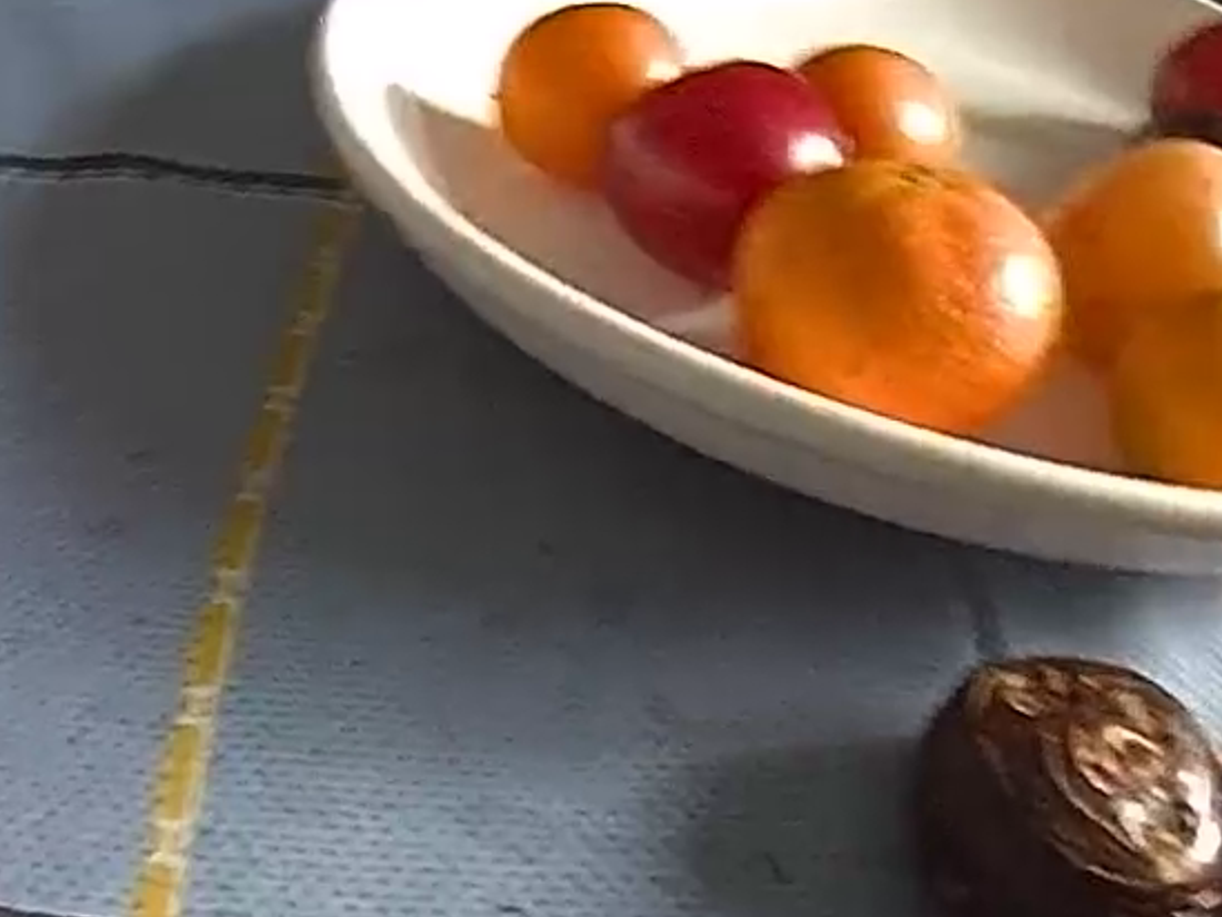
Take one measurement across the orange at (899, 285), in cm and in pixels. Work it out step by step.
Actual span ≈ 4.6 cm
Edge pixels: (742, 233), (1057, 338)
Span in pixels = √((1057 − 742)² + (338 − 233)²) = 332 px
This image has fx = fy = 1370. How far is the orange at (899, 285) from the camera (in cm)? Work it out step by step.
Depth = focal length × actual span ÷ span in pixels = 1370 × 4.6 ÷ 332 = 19.0 cm
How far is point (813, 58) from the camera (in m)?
0.233
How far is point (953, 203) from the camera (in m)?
0.180
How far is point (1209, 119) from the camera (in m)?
0.261
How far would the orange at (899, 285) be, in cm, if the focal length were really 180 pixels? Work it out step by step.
Depth = focal length × actual span ÷ span in pixels = 180 × 4.6 ÷ 332 = 2.5 cm
